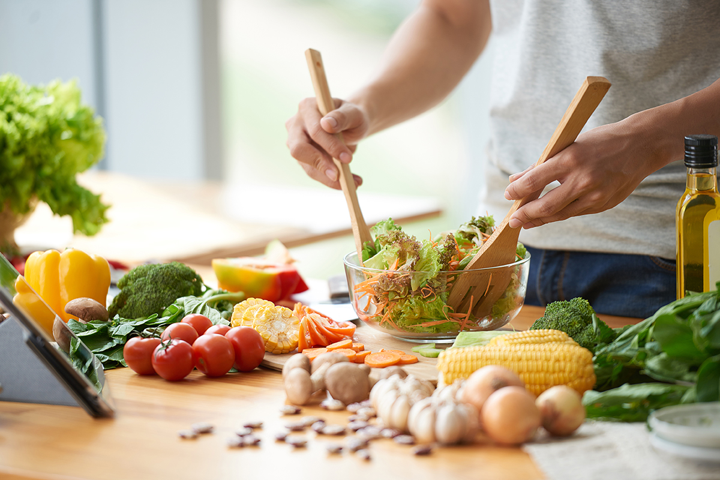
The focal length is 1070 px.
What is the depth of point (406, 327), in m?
1.204
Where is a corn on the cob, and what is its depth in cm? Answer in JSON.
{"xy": [523, 364], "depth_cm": 101.1}
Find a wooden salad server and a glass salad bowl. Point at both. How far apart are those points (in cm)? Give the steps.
Wooden salad server: at (507, 237), depth ≈ 118.9 cm
Glass salad bowl: at (428, 299), depth ≈ 118.0 cm
Offset in the image plane ≈ 11.2 cm
Depth offset = 118.9 - 118.0 = 0.9 cm
Distance = √(offset in the image plane² + depth offset²) = √(11.2² + 0.9²) = 11.2 cm
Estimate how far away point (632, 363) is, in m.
1.007
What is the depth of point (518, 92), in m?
1.492
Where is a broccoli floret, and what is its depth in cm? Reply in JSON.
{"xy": [154, 288], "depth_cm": 130.6}
